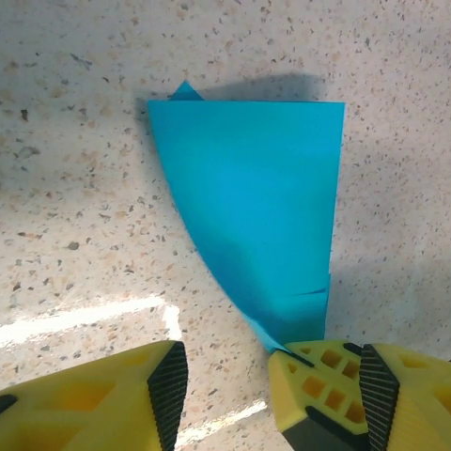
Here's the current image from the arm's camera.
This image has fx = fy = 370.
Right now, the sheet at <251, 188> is 9.7 centimeters from the gripper tips.
